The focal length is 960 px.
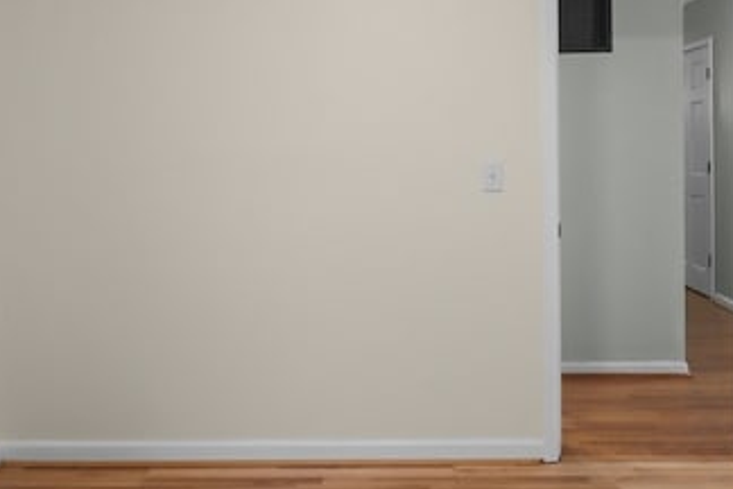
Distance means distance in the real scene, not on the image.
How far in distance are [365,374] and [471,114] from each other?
113cm

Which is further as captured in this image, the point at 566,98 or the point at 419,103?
the point at 566,98

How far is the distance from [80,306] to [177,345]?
420 mm

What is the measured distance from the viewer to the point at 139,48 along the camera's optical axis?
384cm

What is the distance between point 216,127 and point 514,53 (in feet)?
4.00

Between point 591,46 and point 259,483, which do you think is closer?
point 259,483

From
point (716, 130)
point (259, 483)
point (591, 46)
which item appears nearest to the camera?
point (259, 483)

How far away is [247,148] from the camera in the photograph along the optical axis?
151 inches

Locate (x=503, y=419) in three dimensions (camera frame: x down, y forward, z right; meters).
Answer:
(0.70, 3.85, 0.55)

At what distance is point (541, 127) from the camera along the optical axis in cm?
373

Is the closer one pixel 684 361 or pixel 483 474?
pixel 483 474

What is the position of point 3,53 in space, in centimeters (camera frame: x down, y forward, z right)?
(-76, 387, -144)

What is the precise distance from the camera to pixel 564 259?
5.33m

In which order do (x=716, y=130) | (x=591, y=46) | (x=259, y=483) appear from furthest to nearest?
(x=716, y=130) > (x=591, y=46) > (x=259, y=483)

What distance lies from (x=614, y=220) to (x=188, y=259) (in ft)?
8.35

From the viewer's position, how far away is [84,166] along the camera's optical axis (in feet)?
12.8

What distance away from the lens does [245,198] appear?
3860 mm

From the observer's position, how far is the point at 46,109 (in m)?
3.88

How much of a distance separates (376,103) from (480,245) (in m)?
0.70

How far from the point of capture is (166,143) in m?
3.86

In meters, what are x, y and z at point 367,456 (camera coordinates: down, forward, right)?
(0.85, 3.89, 0.01)

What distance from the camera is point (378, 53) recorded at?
12.4ft

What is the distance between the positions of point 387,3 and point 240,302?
133 centimetres
